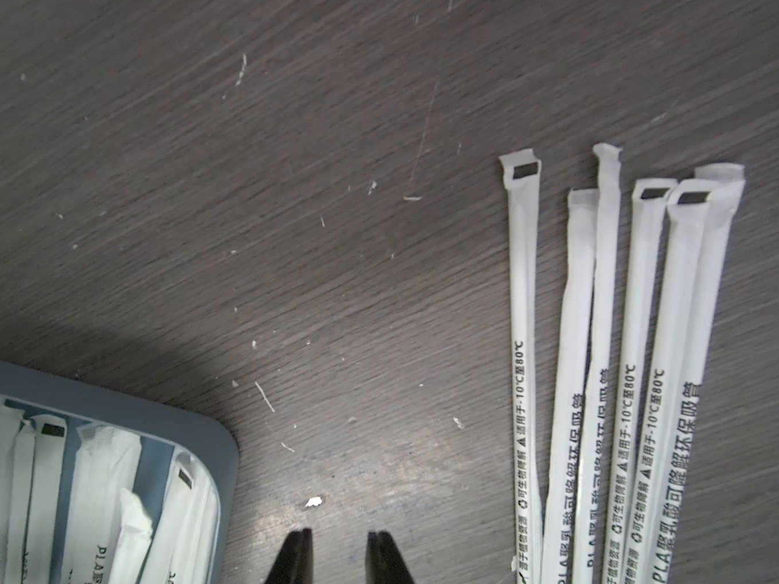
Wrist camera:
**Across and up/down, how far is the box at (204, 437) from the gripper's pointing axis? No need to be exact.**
Go 7 cm left and 3 cm down.

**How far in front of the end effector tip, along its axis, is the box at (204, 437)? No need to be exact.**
About 7 cm along the axis.

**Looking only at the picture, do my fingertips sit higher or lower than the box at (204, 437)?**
In the picture, the fingertips appear lower than the box at (204, 437).

